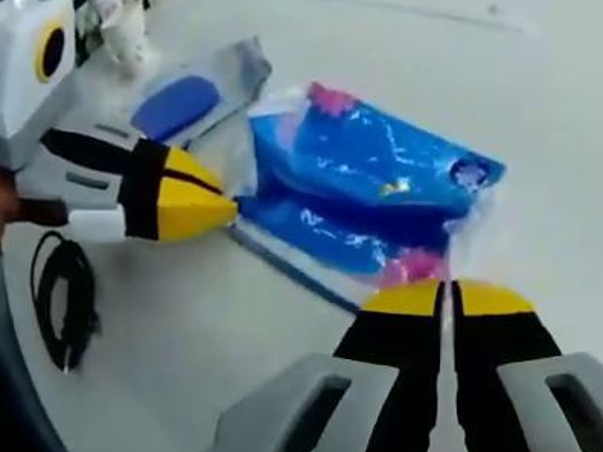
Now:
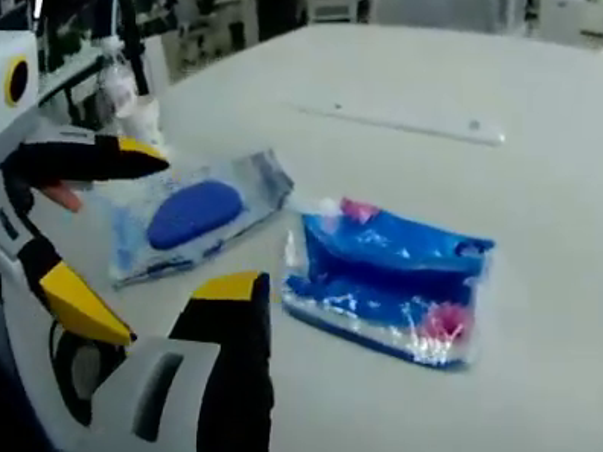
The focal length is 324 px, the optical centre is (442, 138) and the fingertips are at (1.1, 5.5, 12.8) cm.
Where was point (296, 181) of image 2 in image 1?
[273, 67]
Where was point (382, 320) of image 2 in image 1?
[337, 262]
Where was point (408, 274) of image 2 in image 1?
[375, 209]
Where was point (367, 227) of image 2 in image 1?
[336, 128]
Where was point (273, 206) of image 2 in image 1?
[249, 95]
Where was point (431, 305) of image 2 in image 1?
[400, 249]
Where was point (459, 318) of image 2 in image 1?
[431, 271]
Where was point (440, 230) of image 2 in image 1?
[435, 137]
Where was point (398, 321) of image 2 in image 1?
[355, 266]
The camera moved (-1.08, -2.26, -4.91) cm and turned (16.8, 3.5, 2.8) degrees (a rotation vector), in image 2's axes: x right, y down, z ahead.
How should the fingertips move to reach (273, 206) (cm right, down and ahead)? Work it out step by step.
In image 1: (249, 95)
Lens distortion: too large to triangulate
Depth by eye ≈ 25.5 cm
Right of the camera ≈ -15.0 cm
Down from the camera ≈ 6.0 cm
Offset = (right, down, depth) - fingertips = (-15.0, 6.0, 25.5) - (1.1, 5.5, 12.8) = (-16.1, 0.5, 12.7) cm
Between the fingers? no
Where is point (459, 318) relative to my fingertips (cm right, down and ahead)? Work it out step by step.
In image 1: (431, 271)
Lens distortion: too large to triangulate
Depth by eye ≈ 17.6 cm
Right of the camera ≈ 1.0 cm
Down from the camera ≈ 11.1 cm
Offset = (right, down, depth) - fingertips = (1.0, 11.1, 17.6) - (1.1, 5.5, 12.8) = (-0.1, 5.6, 4.8) cm
Between the fingers? no
